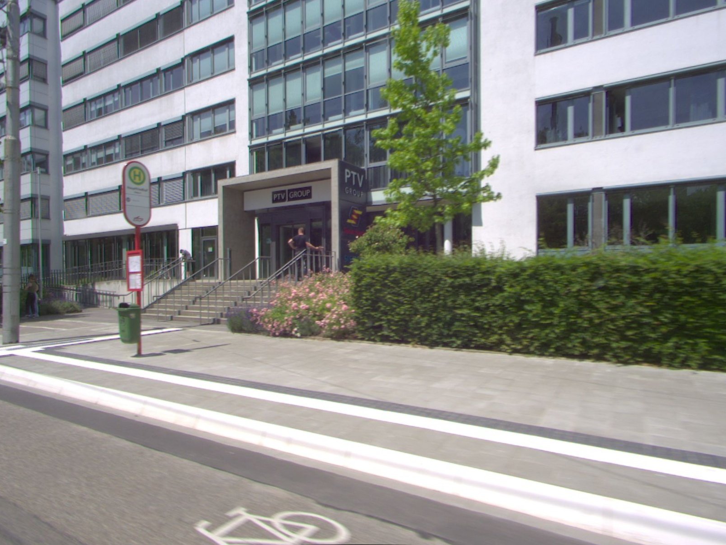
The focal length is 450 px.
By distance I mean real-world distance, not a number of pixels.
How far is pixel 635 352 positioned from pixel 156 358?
26.6 feet

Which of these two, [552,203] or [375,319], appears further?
[552,203]

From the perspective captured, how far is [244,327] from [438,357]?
562 centimetres

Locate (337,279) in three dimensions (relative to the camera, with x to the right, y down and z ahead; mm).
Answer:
(-804, 199, 13956)

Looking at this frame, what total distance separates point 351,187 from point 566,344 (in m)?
10.9

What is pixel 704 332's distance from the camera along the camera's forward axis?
6606 mm

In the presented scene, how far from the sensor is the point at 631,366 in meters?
7.08

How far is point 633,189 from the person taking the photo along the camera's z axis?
1393 centimetres

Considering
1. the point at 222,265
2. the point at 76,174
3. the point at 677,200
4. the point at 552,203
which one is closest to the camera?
the point at 677,200

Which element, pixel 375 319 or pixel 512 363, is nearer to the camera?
pixel 512 363

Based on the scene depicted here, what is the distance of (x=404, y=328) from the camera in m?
9.17

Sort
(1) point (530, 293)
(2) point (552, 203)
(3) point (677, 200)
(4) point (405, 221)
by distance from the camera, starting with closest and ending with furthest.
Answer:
(1) point (530, 293) < (4) point (405, 221) < (3) point (677, 200) < (2) point (552, 203)

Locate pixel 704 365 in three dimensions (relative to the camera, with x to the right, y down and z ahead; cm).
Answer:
(506, 133, 668)

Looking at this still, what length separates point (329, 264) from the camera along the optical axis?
15845mm

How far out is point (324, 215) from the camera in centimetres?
1808

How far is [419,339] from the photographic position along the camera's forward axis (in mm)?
9047

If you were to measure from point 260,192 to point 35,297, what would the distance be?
9.78m

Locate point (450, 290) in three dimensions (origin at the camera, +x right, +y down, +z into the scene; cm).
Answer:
(167, 33, 859)

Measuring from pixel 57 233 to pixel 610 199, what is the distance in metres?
34.9

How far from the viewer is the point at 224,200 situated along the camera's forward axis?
64.3 feet

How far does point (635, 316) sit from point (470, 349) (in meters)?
2.77

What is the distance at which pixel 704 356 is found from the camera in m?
6.64
